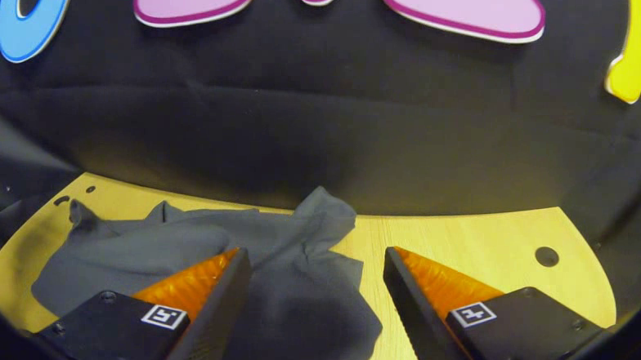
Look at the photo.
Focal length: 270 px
the black cloth wall located at (314, 110) vs the pale yellow wooden worktop located at (486, 241) nearer: black cloth wall
straight-line distance the soft dark grey cloth garment located at (281, 273) to the black cloth wall located at (314, 110) (cm): 24
the soft dark grey cloth garment located at (281, 273) depth (cm): 33
pixel (271, 141) depth estimate (cm): 29
